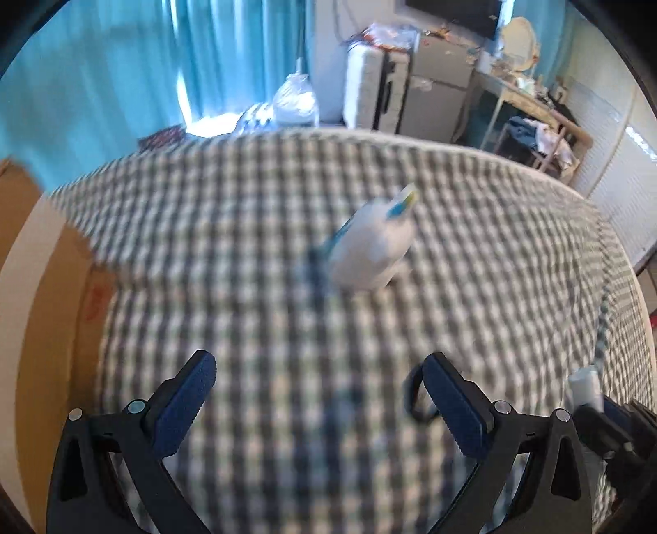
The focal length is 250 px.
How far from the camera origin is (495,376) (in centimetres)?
13.7

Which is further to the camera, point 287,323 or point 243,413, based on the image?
point 287,323

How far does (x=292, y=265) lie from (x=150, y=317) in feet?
0.369

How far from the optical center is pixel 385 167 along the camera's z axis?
21.2cm

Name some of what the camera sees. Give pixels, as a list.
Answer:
- box [24,287]

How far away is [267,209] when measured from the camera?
0.627 feet

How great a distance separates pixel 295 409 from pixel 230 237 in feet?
0.419

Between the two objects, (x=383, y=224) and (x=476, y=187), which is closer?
(x=383, y=224)

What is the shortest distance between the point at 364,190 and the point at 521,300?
0.560ft

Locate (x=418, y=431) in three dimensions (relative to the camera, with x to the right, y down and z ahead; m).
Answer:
(0.060, 0.091, 0.124)

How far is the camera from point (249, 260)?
6.80 inches

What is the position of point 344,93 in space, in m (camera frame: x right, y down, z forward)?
(0.173, -1.245, 1.343)

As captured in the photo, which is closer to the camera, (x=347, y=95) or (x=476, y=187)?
(x=476, y=187)

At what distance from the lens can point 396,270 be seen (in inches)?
6.42

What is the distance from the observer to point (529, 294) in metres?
0.169

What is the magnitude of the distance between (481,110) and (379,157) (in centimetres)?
180.4

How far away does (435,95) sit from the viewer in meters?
1.050

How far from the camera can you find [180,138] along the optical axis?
1.142 meters
